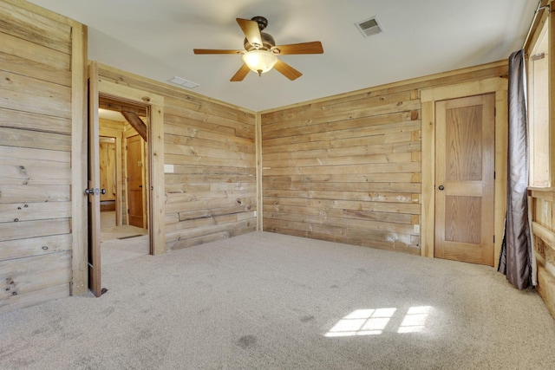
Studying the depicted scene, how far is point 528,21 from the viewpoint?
87.4 inches

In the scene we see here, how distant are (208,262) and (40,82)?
2308mm

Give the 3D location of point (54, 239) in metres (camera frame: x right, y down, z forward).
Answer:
(-1.81, 0.44, 2.18)

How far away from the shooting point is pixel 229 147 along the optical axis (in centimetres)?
457

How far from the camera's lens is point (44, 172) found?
84.2 inches

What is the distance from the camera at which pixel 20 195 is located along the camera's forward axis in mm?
2039

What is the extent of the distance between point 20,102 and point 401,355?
10.3ft

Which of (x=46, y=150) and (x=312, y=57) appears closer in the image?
(x=46, y=150)

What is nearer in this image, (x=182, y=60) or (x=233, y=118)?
(x=182, y=60)

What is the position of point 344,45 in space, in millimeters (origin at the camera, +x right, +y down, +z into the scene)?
(661, -1374, 2637)

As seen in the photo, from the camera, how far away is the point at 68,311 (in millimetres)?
2004

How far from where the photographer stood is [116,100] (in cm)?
346

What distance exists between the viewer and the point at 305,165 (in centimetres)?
454

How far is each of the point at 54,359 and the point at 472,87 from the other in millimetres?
4361

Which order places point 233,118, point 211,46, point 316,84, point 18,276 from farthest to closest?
point 233,118 > point 316,84 > point 211,46 > point 18,276

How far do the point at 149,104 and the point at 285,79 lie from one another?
5.93ft

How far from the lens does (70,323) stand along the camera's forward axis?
1.84m

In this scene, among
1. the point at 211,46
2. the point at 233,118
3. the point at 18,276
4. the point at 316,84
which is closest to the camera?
the point at 18,276

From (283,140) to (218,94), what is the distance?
1.38m

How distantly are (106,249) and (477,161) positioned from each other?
496cm

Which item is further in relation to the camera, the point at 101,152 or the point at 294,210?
the point at 101,152

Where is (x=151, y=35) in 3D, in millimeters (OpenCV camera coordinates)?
(-1150, -1367, 2441)

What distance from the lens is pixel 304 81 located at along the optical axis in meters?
3.55
